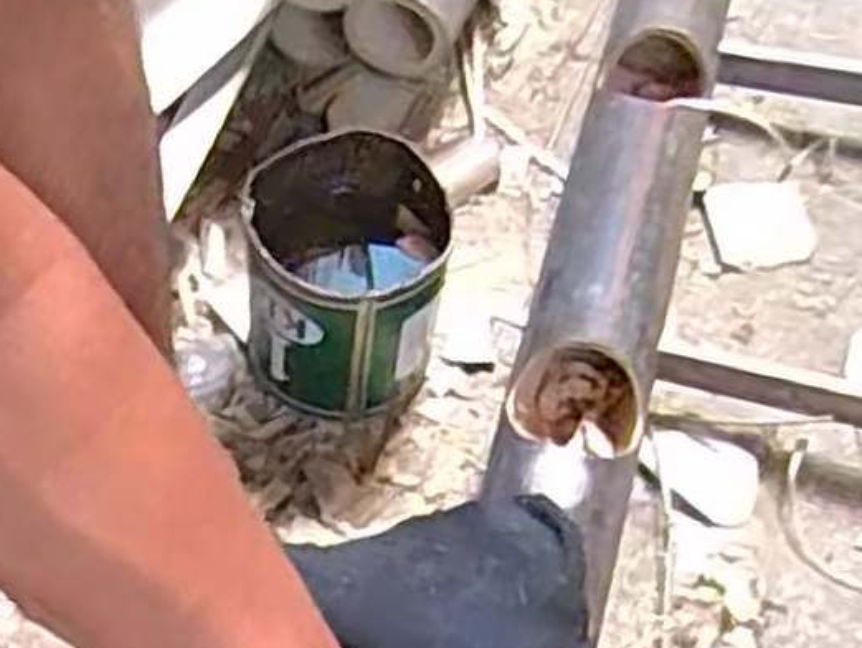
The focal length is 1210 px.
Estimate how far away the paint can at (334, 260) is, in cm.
62.5
